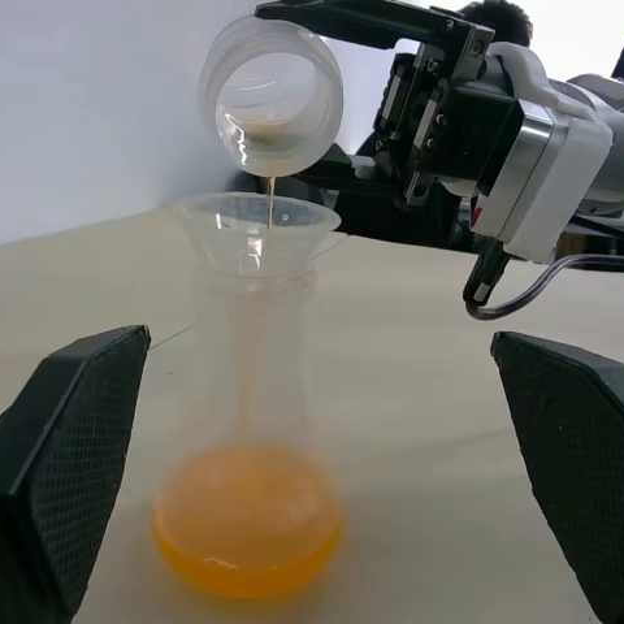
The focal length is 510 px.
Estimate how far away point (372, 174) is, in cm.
24.2
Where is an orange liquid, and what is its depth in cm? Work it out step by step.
Position in the image: (271, 514)
Endpoints: (156, 541), (338, 501)
Size in the image = √((338 - 156)² + (541 - 501)²) = 186 px
Actual size ≈ 9.2 cm
Depth = focal length · actual size / size in the image = 510 · 9.2 / 186 = 25.2 cm
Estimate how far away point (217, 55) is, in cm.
19.5
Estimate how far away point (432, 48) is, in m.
0.199
